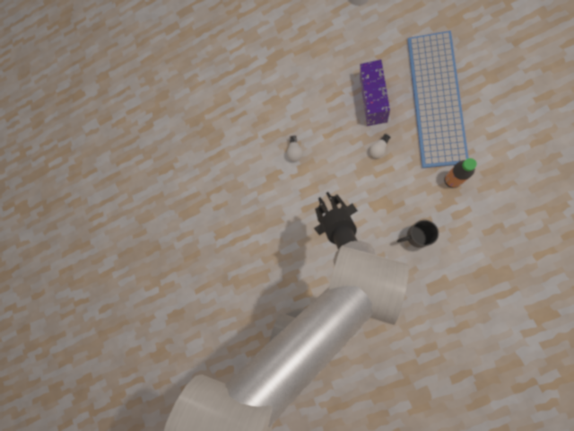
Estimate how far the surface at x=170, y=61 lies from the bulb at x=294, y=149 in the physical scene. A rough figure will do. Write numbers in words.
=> Sixty-three centimetres.
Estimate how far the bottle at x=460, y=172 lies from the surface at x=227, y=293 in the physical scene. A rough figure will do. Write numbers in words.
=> Seventy-seven centimetres.
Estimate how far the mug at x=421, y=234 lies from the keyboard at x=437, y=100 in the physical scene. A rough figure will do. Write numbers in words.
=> Forty-two centimetres.
